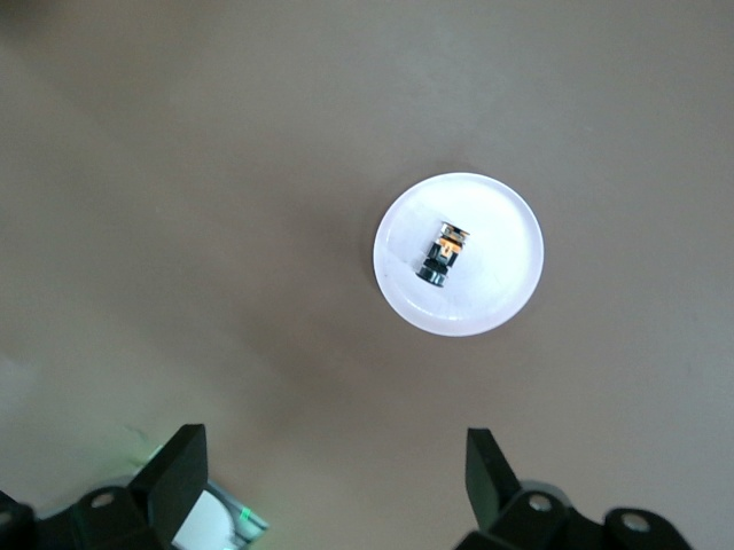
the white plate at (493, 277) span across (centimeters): 19
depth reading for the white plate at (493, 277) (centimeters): 51
